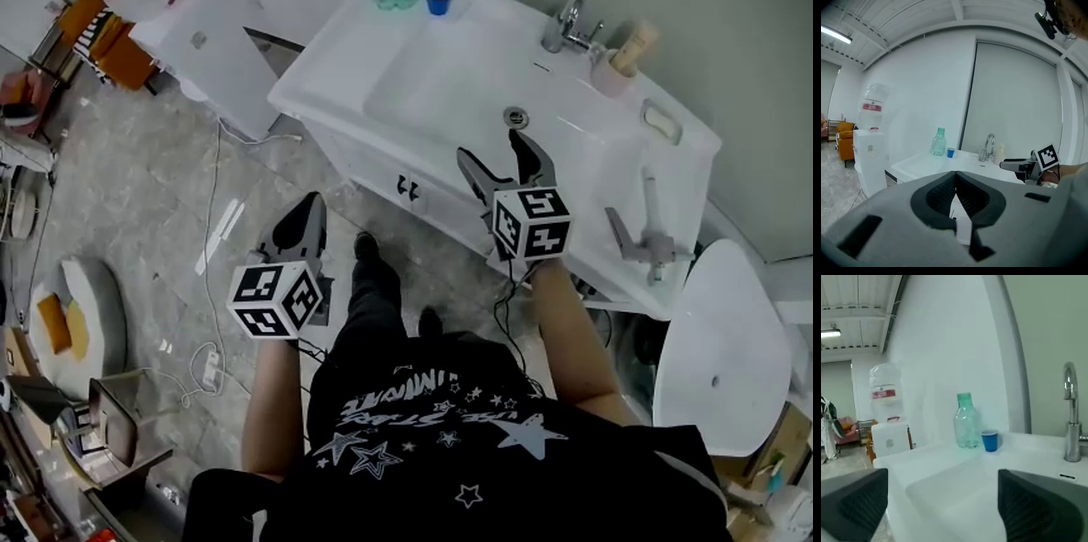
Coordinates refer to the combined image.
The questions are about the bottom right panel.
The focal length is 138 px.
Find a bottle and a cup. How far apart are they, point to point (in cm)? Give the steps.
Bottle: pixel (966, 421), depth ≈ 57.9 cm
Cup: pixel (989, 440), depth ≈ 50.4 cm
Difference across the image ≈ 10.1 cm
Depth difference = 57.9 - 50.4 = 7.5 cm
Distance = √(difference across the image² + depth difference²) = √(10.1² + 7.5²) = 12.6 cm
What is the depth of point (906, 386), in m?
2.051
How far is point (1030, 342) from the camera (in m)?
0.527
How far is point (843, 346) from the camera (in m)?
3.610
